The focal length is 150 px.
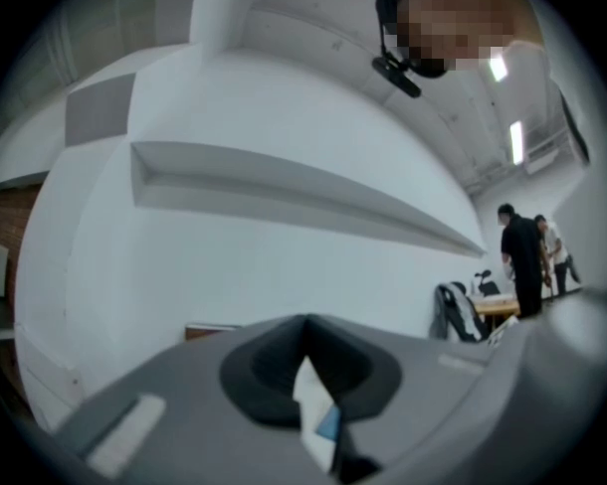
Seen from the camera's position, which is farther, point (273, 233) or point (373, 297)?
point (373, 297)

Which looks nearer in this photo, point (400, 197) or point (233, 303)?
point (233, 303)

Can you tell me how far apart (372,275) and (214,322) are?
634 millimetres

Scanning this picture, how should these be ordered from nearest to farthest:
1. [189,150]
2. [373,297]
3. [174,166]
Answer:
[189,150] → [174,166] → [373,297]

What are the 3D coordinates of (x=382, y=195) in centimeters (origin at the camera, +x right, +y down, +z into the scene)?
(35.0, -20.9, 60.2)

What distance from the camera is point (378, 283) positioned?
0.636 meters

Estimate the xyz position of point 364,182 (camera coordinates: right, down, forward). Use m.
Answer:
(0.241, -0.237, 0.542)

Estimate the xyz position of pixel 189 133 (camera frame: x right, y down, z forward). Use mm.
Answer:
(-340, -325, 322)

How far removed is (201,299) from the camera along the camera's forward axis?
0.372 meters

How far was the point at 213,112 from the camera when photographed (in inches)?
14.62

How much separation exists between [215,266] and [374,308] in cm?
64.2

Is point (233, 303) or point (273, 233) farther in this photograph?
point (273, 233)

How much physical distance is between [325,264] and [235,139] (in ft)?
1.716

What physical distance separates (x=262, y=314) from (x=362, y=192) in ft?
1.958

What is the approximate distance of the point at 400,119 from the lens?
1.410 m

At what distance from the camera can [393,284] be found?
2.218 ft

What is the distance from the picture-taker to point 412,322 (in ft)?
2.191

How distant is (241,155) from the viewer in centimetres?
39.7

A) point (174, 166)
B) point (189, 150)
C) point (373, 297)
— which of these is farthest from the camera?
point (373, 297)

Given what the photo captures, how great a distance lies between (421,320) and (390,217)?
656mm

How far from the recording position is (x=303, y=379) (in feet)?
1.325

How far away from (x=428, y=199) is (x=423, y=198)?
0.095m

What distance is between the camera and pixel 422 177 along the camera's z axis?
0.898 meters
